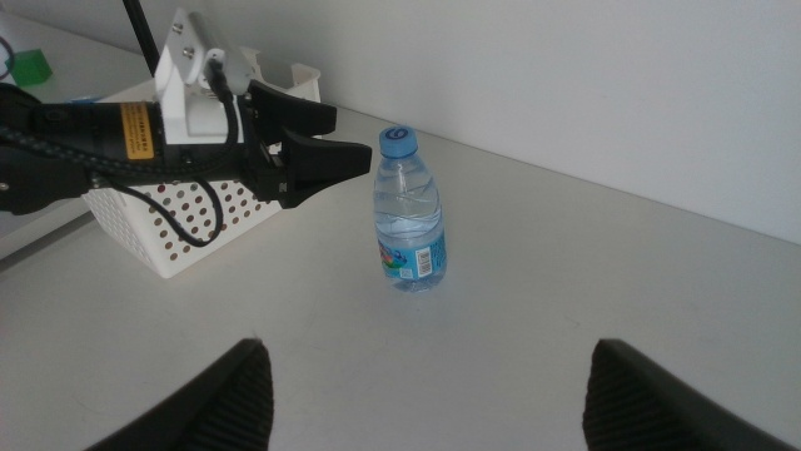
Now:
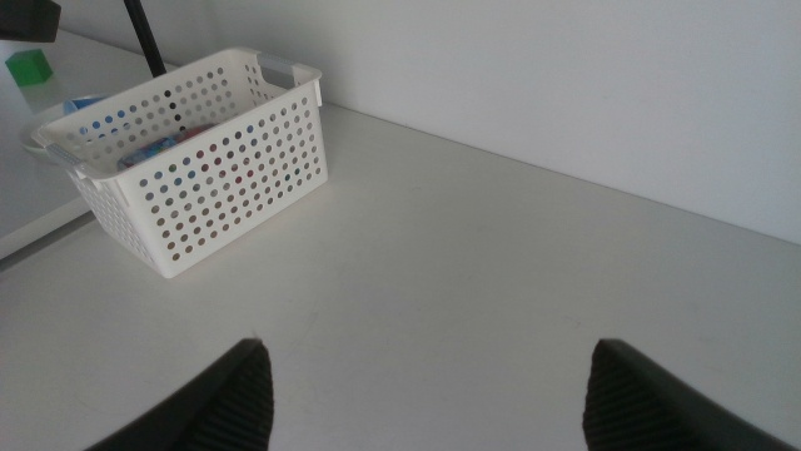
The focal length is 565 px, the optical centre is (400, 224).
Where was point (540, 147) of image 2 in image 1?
[539, 147]
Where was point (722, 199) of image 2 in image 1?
[721, 199]
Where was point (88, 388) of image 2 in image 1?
[86, 389]
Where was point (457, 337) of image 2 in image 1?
[456, 337]
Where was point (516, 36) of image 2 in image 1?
[515, 36]
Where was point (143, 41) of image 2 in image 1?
[142, 41]
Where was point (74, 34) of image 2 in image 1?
[72, 33]
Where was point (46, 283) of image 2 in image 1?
[45, 283]
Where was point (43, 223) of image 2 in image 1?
[41, 223]
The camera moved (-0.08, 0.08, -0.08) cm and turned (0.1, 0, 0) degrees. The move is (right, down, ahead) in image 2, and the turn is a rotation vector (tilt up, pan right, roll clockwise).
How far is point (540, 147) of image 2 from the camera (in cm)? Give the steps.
In image 1: (539, 147)
Lens distortion: small
With the camera's turn undone = (539, 147) rotated by (-0.1, 0, 0) degrees = (539, 148)
Disparity in x = 539 - 540 = -1 px, too small to triangulate
Estimated depth ≈ 67.7 cm
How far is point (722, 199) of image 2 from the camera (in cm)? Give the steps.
In image 1: (721, 199)
Lens distortion: small
With the camera's turn undone = (721, 199) rotated by (-0.1, 0, 0) degrees = (721, 200)
Disparity in x = 721 - 722 = -1 px, too small to triangulate
Estimated depth ≈ 57.4 cm
